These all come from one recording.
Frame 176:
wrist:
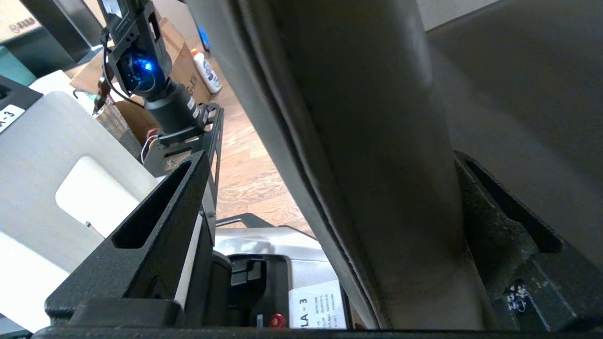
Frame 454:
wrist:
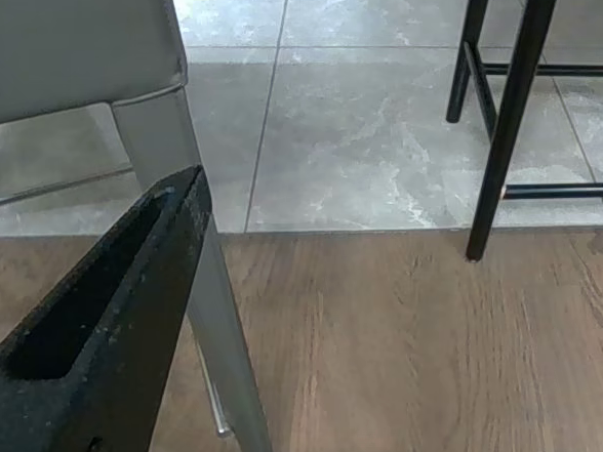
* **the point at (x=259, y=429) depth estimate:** 27.1 inches.
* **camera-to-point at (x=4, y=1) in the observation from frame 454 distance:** 14.3 inches.
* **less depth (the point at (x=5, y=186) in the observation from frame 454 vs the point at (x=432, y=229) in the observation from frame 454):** The point at (x=432, y=229) in the observation from frame 454.
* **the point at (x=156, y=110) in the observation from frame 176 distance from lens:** 22.2 inches.
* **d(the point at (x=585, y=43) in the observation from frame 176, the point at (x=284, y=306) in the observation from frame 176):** 21.8 inches.
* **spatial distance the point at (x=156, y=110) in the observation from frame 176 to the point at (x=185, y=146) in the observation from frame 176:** 3.3 inches.
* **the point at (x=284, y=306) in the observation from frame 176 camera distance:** 21.9 inches.
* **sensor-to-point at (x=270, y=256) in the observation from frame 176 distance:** 24.9 inches.
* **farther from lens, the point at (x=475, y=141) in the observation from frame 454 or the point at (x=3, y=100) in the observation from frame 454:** The point at (x=475, y=141) in the observation from frame 454.
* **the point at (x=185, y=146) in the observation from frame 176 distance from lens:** 23.1 inches.
